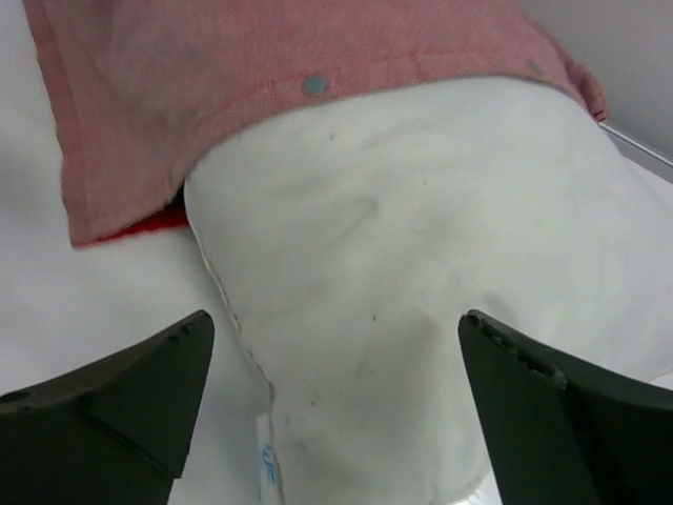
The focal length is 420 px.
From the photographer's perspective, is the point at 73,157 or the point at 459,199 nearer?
the point at 459,199

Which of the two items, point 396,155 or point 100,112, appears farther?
point 100,112

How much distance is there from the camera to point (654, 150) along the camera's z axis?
1.546 ft

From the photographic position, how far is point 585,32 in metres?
0.43

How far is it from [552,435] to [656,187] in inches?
18.75

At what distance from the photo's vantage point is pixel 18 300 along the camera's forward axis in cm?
31.5

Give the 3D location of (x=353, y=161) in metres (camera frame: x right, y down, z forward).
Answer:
(0.006, -0.047, 0.206)

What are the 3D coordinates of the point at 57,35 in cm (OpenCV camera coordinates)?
(-27.7, -21.4, 39.8)

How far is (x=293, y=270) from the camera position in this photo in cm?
20.3

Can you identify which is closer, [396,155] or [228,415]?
[396,155]

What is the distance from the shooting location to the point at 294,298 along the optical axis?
7.88 inches

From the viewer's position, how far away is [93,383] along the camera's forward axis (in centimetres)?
8.3

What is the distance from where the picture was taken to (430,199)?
198 millimetres

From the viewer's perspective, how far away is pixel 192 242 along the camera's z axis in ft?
1.15

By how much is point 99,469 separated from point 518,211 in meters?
0.19

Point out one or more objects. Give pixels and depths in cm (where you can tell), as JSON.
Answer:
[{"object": "pillow", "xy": [421, 264], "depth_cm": 18.6}, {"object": "pillowcase", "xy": [211, 95]}]

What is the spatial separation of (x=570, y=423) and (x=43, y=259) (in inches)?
14.96
